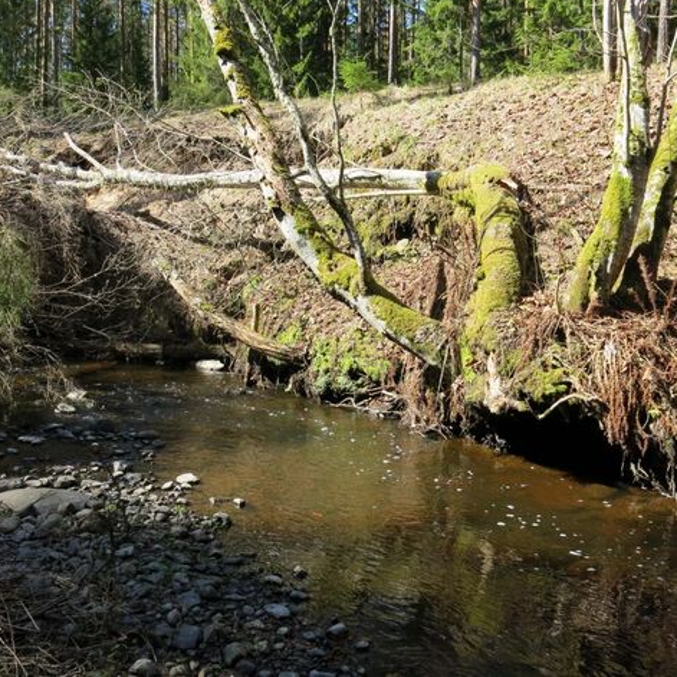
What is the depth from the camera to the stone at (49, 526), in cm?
537.5
